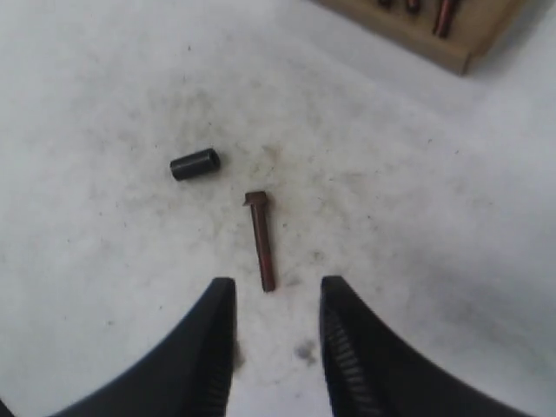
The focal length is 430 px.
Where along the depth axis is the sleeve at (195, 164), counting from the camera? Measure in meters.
0.319

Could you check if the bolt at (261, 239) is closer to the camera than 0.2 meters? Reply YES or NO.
NO

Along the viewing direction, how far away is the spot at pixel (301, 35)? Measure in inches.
12.7

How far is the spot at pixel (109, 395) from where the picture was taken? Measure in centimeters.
6.4

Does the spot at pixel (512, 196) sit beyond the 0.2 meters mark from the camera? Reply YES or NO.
YES

